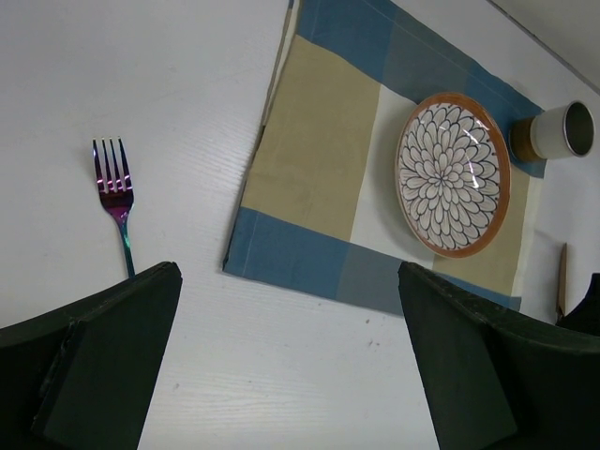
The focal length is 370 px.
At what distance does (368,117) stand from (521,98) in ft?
1.001

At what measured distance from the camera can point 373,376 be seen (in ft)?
1.437

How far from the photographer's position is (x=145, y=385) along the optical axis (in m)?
0.118

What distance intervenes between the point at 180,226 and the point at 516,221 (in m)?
0.491

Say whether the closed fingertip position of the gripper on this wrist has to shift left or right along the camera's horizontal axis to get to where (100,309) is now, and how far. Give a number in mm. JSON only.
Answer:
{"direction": "left", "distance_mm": 46}

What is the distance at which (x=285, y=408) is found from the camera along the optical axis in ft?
1.266

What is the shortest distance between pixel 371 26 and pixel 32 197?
0.394 meters

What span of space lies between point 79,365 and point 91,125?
0.920 feet

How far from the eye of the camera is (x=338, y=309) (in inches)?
16.34

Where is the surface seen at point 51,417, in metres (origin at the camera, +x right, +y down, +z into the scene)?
(-0.052, 0.039, 0.075)

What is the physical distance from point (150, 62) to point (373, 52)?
25.3 cm

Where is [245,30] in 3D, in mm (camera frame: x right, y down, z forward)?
(-57, -200, 364)

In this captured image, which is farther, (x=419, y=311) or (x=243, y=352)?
(x=243, y=352)

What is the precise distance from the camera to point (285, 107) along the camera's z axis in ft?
1.248

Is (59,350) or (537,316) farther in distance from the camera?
(537,316)

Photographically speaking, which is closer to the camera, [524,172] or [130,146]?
[130,146]

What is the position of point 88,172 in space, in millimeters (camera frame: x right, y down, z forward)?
(-179, -49, 304)

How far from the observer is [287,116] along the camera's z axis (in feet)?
1.249

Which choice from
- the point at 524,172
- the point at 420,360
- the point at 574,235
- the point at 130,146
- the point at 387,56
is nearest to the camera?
the point at 420,360

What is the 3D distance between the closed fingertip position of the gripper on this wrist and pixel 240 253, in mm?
214

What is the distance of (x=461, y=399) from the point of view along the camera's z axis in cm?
9.3

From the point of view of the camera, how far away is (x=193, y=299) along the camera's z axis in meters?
0.342

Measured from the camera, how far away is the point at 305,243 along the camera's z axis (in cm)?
39.0

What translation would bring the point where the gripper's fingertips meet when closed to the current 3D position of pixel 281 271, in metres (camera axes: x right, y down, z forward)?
(-0.016, 0.026, 0.229)

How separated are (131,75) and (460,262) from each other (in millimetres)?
445

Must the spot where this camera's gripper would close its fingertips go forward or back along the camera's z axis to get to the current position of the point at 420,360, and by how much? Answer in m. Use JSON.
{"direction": "back", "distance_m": 0.023}

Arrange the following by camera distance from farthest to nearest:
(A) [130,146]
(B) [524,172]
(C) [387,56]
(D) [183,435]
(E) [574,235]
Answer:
1. (E) [574,235]
2. (B) [524,172]
3. (C) [387,56]
4. (D) [183,435]
5. (A) [130,146]
